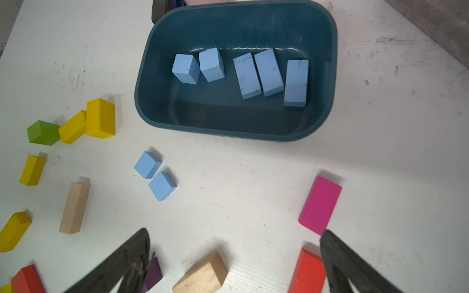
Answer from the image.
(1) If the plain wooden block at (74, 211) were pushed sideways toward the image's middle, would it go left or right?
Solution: right
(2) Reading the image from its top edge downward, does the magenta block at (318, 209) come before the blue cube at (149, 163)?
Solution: no
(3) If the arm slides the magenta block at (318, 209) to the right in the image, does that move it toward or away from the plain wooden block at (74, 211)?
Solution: away from
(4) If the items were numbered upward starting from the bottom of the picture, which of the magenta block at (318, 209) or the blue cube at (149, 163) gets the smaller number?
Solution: the magenta block
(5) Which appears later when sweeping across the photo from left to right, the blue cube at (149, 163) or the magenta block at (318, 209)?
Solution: the magenta block
